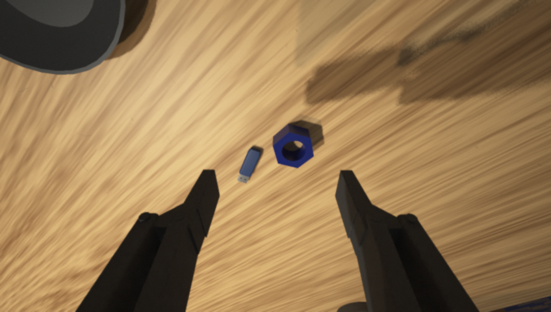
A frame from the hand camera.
Looking at this photo, is the point at (95, 25) farther from the camera than the plug at (249, 164)?
Answer: nope
How much further from the camera does the point at (464, 134) appear to be than the point at (321, 32)? Round it.
Answer: Close to 5 centimeters.
Now find how far the plug at (249, 164) is from the point at (117, 203). Round it.
Answer: 20 centimeters
How far from the camera would you say the nut at (295, 155) is? Round it.
Answer: I'd estimate 23 centimeters.
Which one's further back, the point at (479, 24) or the point at (195, 162)?
Answer: The more distant is the point at (195, 162).
Is the point at (117, 203) nearer the camera than the point at (238, 67) is?
Answer: nope
